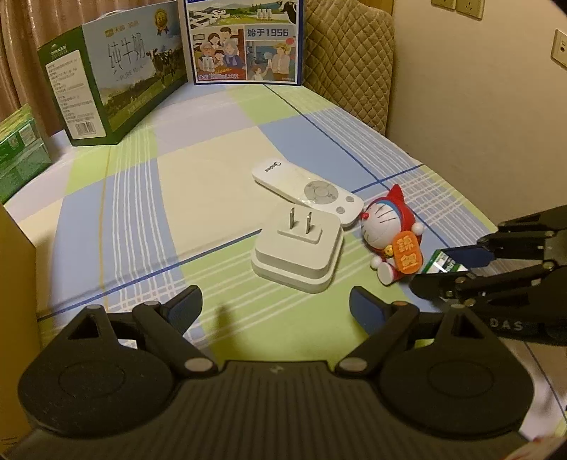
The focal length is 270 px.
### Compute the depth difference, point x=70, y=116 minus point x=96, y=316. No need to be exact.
I'd say 23 centimeters.

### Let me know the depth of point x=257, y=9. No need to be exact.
Roughly 35 centimeters from the viewpoint.

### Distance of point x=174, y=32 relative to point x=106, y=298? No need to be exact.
roughly 50 centimeters

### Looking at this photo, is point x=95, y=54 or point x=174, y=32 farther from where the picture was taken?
That's point x=174, y=32.

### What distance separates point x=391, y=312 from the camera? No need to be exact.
That's 10 centimeters.

